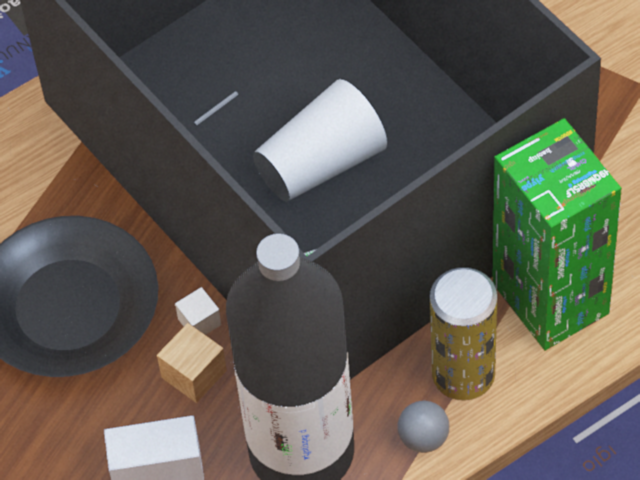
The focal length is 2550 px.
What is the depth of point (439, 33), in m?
2.249
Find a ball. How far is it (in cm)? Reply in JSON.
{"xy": [423, 426], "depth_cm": 206.2}
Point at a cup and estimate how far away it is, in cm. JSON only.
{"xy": [321, 142], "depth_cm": 218.1}
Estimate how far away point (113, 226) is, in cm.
220.1
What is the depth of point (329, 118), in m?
2.186
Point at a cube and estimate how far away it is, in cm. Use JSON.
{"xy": [198, 312], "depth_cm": 214.4}
